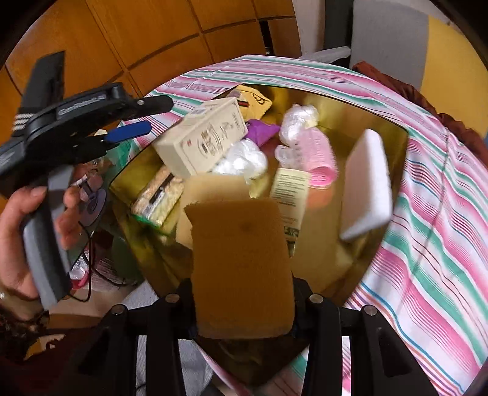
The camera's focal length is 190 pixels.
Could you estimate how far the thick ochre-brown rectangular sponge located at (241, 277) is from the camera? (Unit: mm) 80
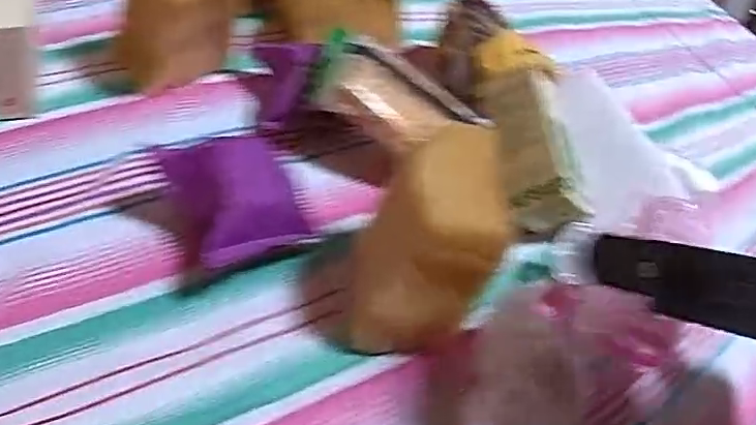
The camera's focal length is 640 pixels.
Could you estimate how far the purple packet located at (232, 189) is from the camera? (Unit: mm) 216
